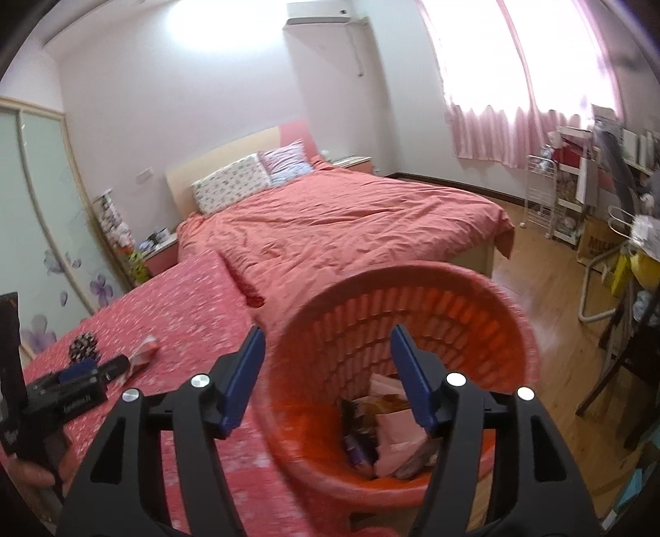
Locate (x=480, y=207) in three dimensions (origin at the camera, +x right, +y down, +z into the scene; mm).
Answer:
(656, -269, 931)

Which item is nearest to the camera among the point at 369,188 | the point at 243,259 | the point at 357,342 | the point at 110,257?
the point at 357,342

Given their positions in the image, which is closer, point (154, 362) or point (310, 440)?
point (310, 440)

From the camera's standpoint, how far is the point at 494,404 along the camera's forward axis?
0.062m

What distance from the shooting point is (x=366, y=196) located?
4.356ft

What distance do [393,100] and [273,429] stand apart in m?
3.283

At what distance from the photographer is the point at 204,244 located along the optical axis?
141.9 centimetres

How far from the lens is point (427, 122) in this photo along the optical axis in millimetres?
2279

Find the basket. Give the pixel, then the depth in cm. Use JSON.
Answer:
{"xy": [371, 314], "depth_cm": 35.3}

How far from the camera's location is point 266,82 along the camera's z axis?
6.575 feet

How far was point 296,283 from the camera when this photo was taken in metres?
0.779

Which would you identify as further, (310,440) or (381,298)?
(381,298)

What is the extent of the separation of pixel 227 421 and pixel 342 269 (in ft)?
2.379

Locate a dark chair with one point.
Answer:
[641,352]

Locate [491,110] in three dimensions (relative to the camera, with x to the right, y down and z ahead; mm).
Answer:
(1410, -1379, 1524)

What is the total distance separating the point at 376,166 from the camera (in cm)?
295.1

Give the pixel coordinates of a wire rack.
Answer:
[549, 194]

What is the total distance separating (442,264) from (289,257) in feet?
2.418

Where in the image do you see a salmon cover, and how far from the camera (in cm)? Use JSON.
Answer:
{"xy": [338, 223], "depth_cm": 112.8}

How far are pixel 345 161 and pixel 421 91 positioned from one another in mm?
1197

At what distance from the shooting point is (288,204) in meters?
1.638
